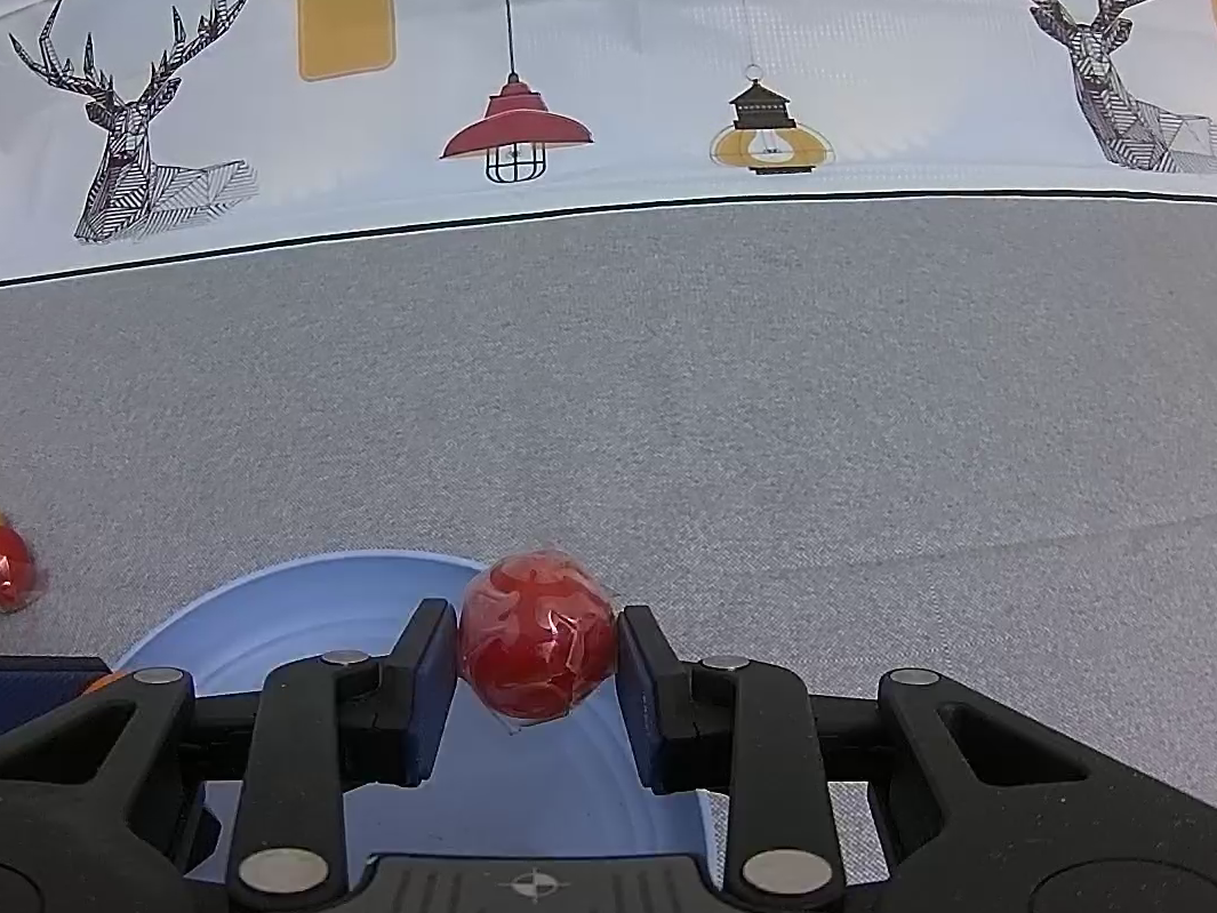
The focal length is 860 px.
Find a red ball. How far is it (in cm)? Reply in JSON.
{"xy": [537, 653], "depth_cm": 13.5}
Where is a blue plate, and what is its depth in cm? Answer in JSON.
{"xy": [272, 618], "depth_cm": 26.3}
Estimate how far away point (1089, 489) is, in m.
0.273
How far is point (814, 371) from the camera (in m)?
0.328
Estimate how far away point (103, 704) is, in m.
0.081
